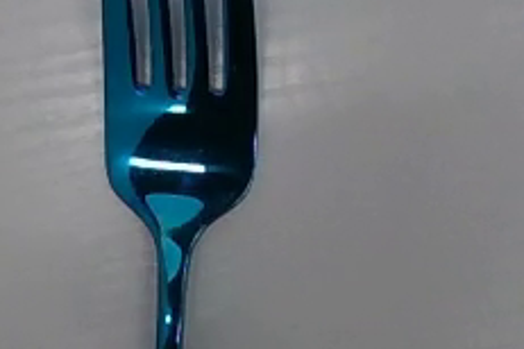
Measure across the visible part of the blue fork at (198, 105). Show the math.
Physical span: about 2.3 cm
Edges: (106, 109), (258, 104)
Apparent span = sqrt((258 - 106)^2 + (109 - 104)^2) = 152 px
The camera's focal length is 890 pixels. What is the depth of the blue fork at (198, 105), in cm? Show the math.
Depth = focal length * physical span / apparent span = 890 * 2.3 / 152 = 13.5 cm
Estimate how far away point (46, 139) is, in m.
0.140
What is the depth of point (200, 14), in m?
0.127
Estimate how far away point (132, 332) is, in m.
0.148
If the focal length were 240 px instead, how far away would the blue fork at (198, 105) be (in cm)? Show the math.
Depth = focal length * physical span / apparent span = 240 * 2.3 / 152 = 3.6 cm
